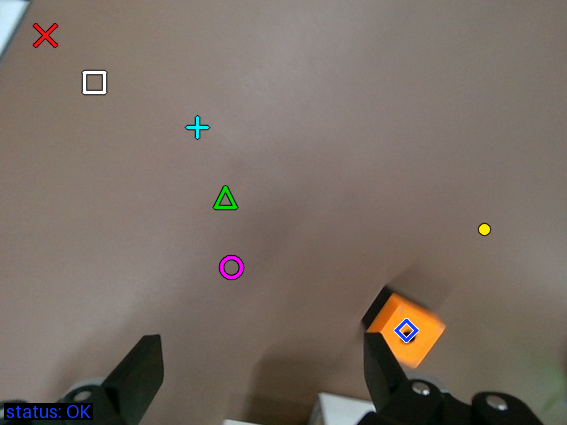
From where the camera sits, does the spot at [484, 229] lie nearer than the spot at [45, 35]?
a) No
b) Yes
a
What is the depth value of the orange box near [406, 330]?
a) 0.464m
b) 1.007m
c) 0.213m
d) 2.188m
a
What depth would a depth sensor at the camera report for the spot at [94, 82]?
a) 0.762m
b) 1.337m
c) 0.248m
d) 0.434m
d
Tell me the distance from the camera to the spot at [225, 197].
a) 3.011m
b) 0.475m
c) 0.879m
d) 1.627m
b
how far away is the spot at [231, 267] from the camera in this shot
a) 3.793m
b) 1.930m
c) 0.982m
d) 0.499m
d
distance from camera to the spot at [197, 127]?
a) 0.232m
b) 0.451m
b
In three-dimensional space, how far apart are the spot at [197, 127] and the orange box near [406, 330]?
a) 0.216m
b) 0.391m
b
